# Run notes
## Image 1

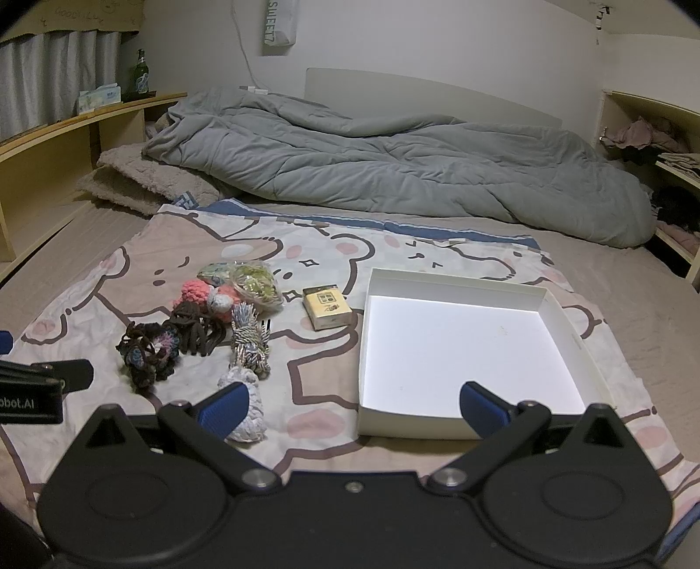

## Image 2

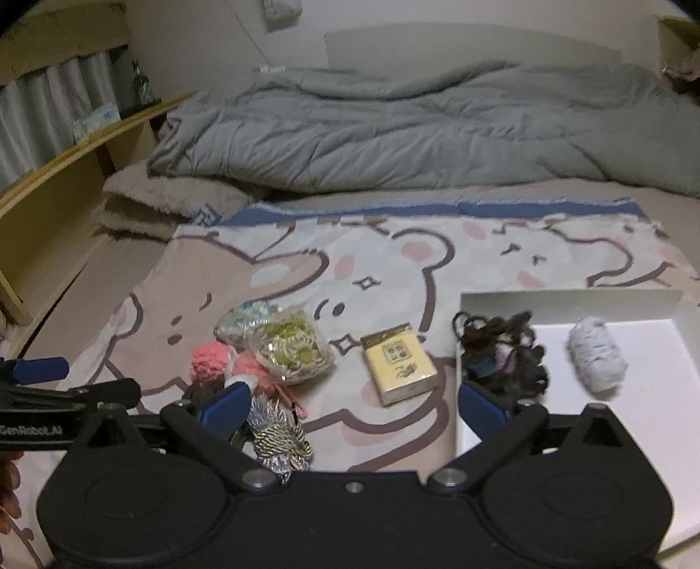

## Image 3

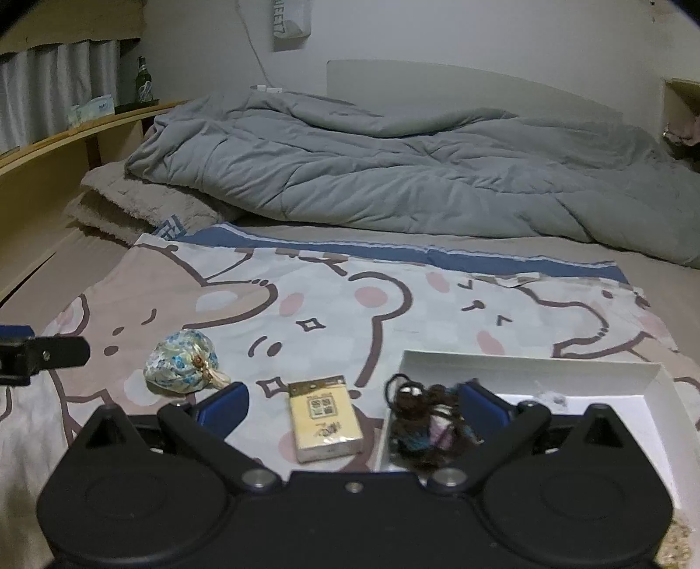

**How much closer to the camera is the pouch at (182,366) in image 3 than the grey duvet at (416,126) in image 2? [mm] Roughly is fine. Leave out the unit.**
380

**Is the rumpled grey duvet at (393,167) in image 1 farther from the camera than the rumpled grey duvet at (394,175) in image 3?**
Yes

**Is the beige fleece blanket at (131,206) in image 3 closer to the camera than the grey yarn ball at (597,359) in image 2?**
No

